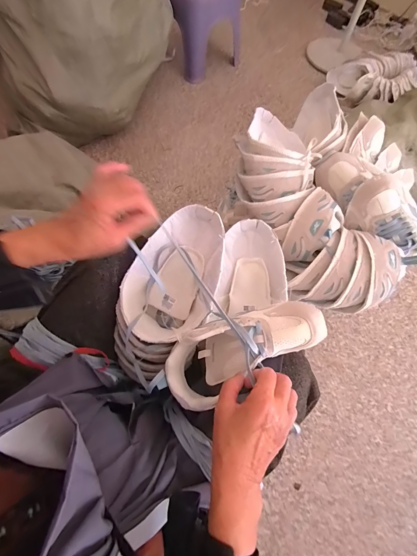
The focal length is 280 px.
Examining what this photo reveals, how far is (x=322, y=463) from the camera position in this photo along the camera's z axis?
767 millimetres

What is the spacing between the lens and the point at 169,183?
110.9 centimetres

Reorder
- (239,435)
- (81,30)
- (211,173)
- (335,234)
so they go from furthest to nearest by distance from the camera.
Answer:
(211,173), (81,30), (335,234), (239,435)

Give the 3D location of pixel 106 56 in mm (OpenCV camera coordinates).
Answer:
(-312, -693, 830)

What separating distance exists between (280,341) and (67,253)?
0.287 meters

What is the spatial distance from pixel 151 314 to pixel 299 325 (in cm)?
27.4

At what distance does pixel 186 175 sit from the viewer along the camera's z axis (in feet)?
3.672

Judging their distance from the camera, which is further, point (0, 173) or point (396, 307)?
point (396, 307)

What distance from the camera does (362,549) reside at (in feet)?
2.308

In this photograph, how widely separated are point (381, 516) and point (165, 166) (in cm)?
132.0

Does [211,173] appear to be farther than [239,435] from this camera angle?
Yes

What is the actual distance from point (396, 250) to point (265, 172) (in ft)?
0.930

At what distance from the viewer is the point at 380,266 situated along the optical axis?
18.53 inches

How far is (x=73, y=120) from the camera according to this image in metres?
1.057

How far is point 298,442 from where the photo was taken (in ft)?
2.528

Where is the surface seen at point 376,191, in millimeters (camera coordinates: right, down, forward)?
(301, -157, 462)

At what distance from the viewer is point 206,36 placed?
1.153m

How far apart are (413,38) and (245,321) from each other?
211.3 centimetres

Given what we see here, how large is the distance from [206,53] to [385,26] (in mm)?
1226

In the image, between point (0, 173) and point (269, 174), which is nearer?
point (269, 174)

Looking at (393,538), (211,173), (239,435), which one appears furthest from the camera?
(211,173)

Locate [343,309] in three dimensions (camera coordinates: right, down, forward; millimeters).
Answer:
(268, 58, 529)

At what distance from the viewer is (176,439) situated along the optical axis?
40.4 centimetres
